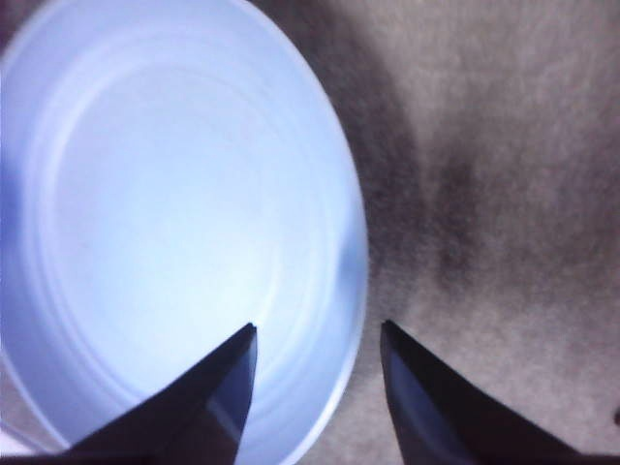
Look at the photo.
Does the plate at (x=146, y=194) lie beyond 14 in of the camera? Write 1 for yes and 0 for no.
0

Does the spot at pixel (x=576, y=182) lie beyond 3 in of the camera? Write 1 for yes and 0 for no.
1

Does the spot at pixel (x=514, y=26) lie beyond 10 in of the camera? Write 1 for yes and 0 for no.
0

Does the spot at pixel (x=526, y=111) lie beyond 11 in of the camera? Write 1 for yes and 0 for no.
0

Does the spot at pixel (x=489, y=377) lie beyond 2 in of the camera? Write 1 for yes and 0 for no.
1

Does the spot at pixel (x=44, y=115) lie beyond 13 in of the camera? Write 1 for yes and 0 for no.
0

